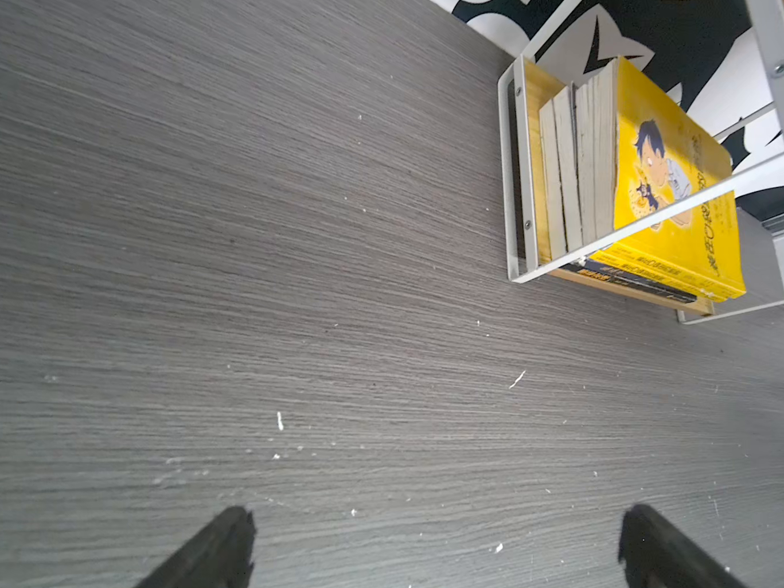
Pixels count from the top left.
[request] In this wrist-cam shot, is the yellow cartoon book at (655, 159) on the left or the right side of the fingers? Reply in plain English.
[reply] Easy: right.
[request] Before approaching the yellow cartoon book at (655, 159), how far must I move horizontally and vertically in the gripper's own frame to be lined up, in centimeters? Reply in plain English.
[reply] Move 19.1 centimetres right and 4.8 centimetres up.
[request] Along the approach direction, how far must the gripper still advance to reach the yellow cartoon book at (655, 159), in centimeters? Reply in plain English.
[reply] Looks like 28.2 centimetres.
